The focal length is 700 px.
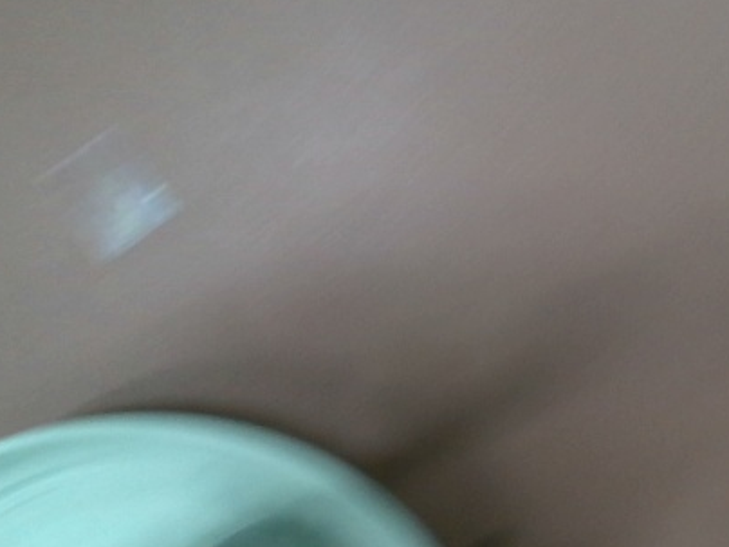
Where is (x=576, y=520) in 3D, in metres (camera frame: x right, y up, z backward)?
(0.070, -0.081, -0.218)

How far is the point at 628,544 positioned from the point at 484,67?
0.527 ft

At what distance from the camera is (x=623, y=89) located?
0.708 ft

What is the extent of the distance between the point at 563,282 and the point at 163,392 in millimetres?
127

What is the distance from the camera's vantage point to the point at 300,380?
0.701 feet

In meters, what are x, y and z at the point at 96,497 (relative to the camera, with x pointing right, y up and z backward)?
(-0.076, -0.064, -0.203)

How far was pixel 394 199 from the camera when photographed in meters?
0.21

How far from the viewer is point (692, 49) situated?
0.22m

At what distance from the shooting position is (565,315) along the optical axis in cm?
21.7

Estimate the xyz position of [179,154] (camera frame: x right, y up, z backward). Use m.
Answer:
(-0.052, 0.034, -0.212)

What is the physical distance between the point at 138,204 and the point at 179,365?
48 millimetres

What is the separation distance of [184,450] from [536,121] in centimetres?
14.2

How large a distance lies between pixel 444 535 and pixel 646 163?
0.14 m

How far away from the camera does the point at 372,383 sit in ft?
0.70

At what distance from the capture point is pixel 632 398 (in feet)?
0.71

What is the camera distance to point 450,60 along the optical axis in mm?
214

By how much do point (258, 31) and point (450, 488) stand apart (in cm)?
14.8

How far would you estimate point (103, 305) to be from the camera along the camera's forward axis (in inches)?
8.33
